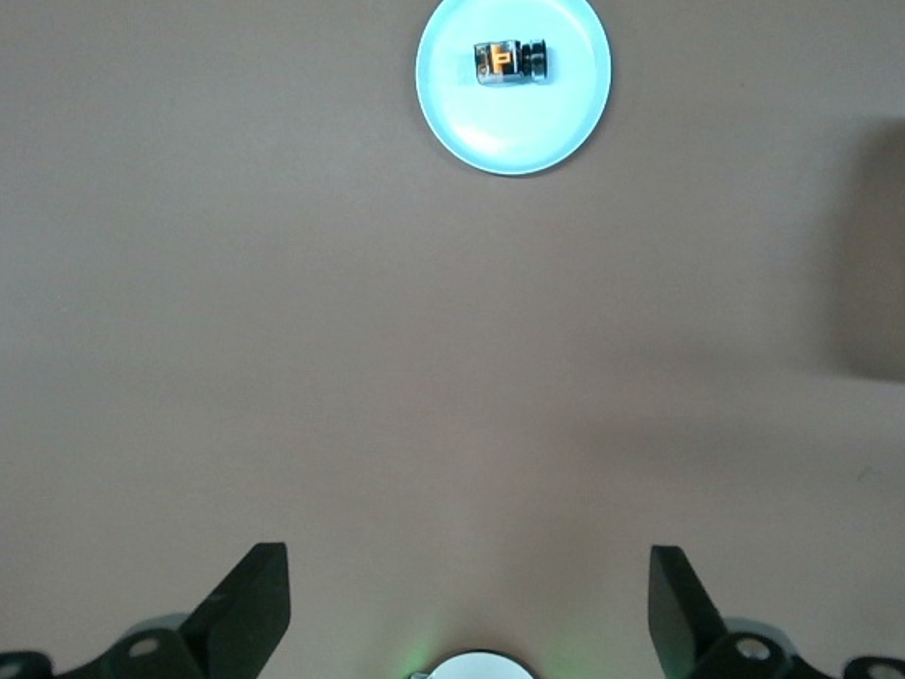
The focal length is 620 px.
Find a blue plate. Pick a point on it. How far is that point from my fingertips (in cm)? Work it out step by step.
Where the fingertips would meet: at (469, 579), depth ~ 16.4 cm
Blue plate: at (508, 127), depth ~ 60.0 cm
Forward = object depth - fingertip depth = 60.0 - 16.4 = 43.6 cm
Right of the fingertips ~ 1.1 cm
Down from the fingertips ~ -27.7 cm
Total distance = sqrt(forward**2 + right**2 + down**2) = sqrt(43.6**2 + 1.1**2 + (-27.7)**2) = 51.7 cm
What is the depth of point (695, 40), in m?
0.581
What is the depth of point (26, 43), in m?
0.616
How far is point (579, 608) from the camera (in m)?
0.702
